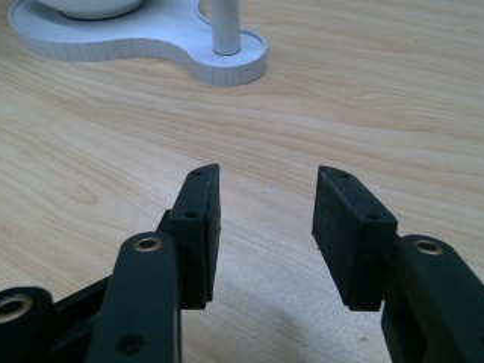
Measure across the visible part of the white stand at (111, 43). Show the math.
Physical span ~ 19.3 cm
Edge pixels: (23, 43), (265, 43)
Span in pixels = 265 - 23 = 242 px
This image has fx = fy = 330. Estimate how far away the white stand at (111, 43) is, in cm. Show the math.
Distance = focal length * physical span / span in pixels = 330 * 19.3 / 242 = 26.3 cm
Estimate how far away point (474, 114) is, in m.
0.207
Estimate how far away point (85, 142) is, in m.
0.192
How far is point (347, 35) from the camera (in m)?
0.281
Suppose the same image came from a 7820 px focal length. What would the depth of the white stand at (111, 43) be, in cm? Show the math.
Distance = focal length * physical span / span in pixels = 7820 * 19.3 / 242 = 623.7 cm
